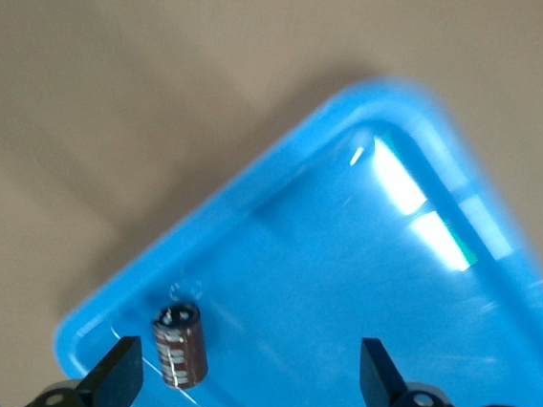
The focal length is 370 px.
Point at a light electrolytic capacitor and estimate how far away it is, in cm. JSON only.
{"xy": [181, 344], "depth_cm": 20.7}
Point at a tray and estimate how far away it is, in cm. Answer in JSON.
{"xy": [291, 204], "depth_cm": 21.4}
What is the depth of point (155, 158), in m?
0.21
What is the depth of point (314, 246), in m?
0.22
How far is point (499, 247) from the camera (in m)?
0.20
